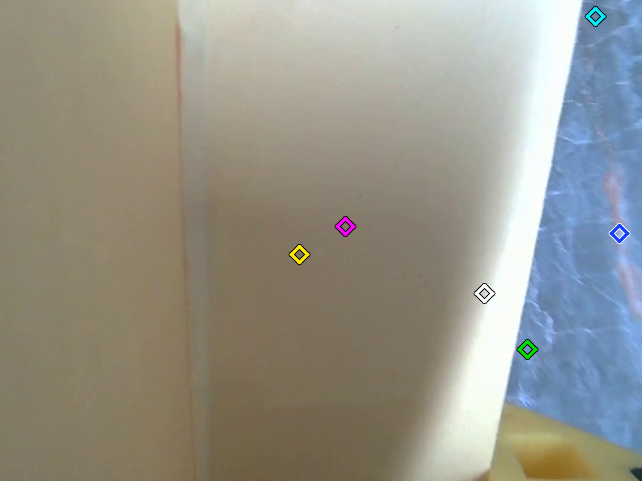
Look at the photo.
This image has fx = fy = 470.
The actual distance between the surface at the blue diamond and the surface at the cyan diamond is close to 0.08 metres.
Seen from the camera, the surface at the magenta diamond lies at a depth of 0.05 metres.
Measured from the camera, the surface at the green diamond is 0.17 metres away.
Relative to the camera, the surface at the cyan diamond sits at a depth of 0.17 metres.
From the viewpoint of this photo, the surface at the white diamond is 0.05 metres away.
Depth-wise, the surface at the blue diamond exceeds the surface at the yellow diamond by 0.11 metres.
